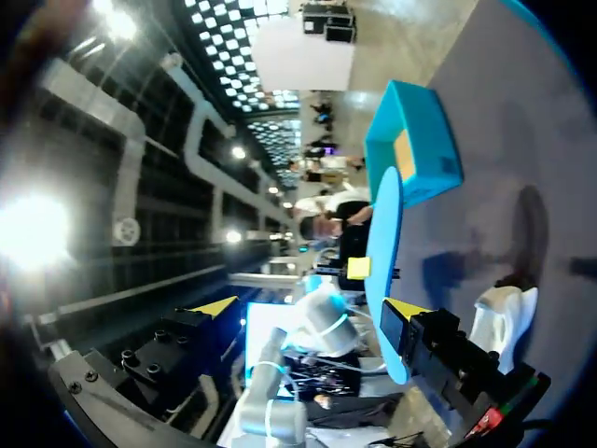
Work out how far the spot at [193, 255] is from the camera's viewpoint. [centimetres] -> About 538.6 centimetres.
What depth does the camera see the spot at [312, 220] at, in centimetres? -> About 154.7 centimetres from the camera.
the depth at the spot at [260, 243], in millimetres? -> The depth is 7766 millimetres.
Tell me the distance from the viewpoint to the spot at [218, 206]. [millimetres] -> Depth: 6528 millimetres.
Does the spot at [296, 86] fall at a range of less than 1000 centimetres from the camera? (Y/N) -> Y
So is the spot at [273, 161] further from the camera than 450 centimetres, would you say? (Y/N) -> Y
